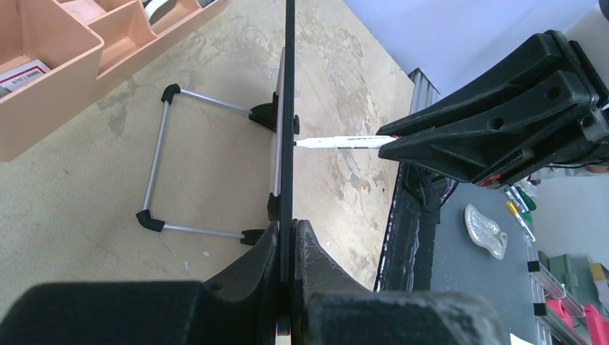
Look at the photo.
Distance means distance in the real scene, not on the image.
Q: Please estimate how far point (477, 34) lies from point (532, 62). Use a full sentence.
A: The distance separating point (477, 34) and point (532, 62) is roughly 24.3 inches.
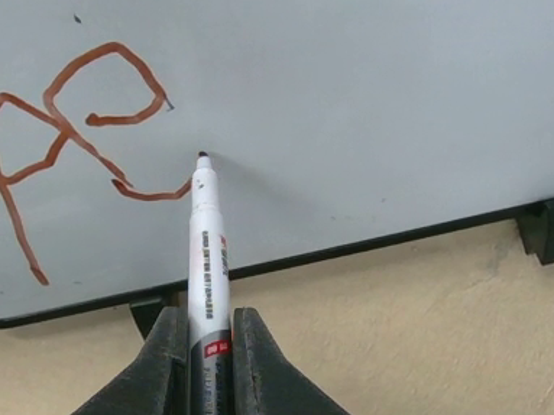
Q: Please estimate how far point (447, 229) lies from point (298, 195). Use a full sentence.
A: The distance separating point (447, 229) and point (298, 195) is roughly 2.5 inches.
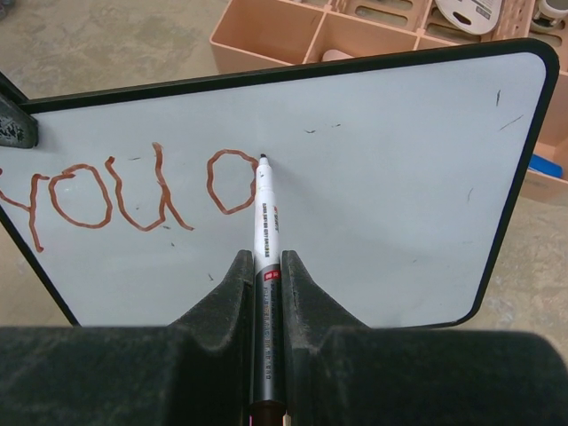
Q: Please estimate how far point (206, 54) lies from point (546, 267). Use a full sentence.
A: The distance separating point (206, 54) and point (546, 267) is roughly 15.5 inches.
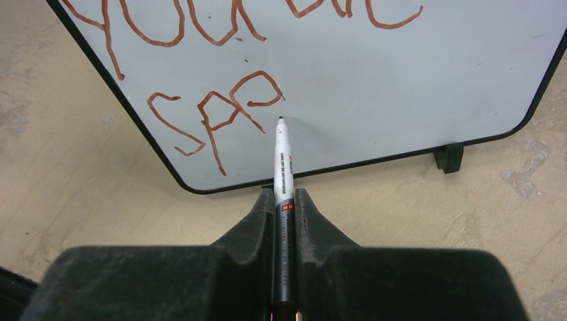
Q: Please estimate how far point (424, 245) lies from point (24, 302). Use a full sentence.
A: The distance separating point (424, 245) and point (24, 302) is roughly 15.5 inches.
